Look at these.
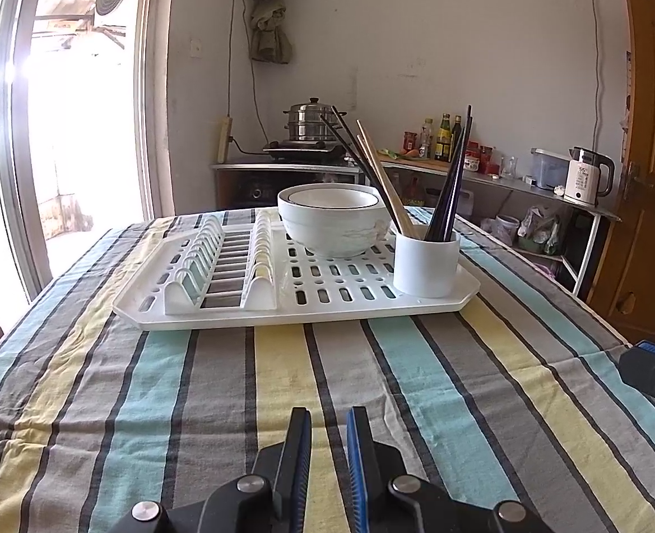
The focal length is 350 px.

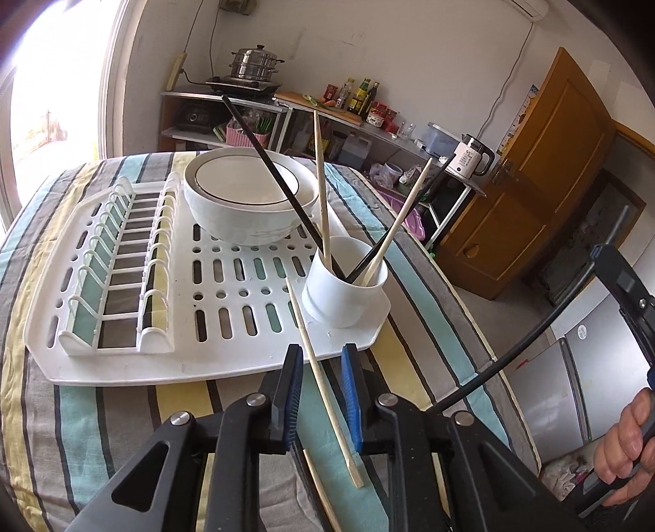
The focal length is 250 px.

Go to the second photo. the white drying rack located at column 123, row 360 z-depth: 14.7 cm
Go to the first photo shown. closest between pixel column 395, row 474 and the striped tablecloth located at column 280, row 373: Pixel column 395, row 474
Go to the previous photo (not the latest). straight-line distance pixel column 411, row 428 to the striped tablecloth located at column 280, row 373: 10.5 cm
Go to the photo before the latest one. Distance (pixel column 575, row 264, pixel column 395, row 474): 171.9 cm
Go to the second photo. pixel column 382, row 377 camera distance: 23.8 cm
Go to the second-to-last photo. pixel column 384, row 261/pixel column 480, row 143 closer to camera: Pixel column 384, row 261
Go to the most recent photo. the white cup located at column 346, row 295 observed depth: 21.0 cm
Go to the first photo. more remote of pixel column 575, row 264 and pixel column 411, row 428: Pixel column 575, row 264
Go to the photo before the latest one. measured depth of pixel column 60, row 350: 26.1 cm
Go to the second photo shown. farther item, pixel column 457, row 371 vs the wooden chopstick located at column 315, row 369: Pixel column 457, row 371
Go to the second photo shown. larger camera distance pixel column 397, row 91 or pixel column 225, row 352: Pixel column 397, row 91
